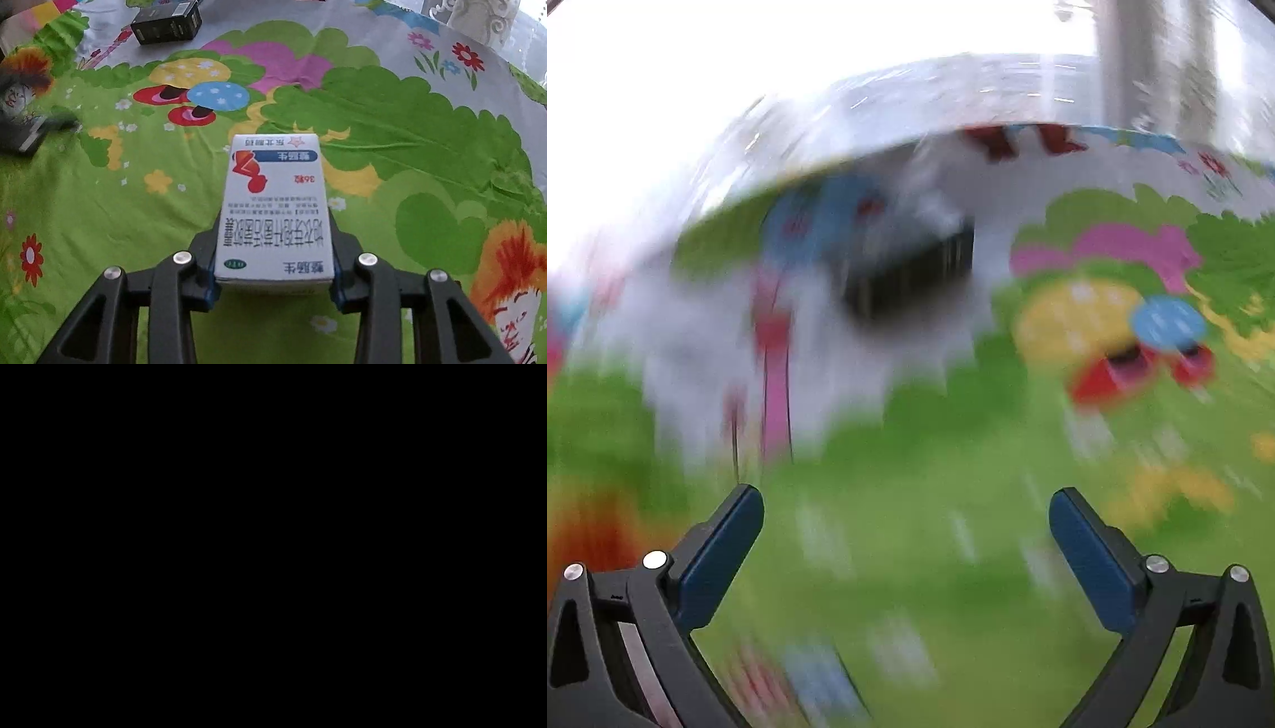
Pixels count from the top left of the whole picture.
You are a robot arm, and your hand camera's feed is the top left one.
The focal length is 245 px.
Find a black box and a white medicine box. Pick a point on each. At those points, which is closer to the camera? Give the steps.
Black box: at (166, 22), depth ≈ 24.0 cm
White medicine box: at (273, 204), depth ≈ 9.4 cm
Depths: 9.4 < 24.0
Answer: white medicine box
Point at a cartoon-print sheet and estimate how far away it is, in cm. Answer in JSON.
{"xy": [372, 125], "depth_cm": 17.0}
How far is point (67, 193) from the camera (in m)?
0.129
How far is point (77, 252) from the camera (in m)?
0.104
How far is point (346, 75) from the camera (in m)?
0.200
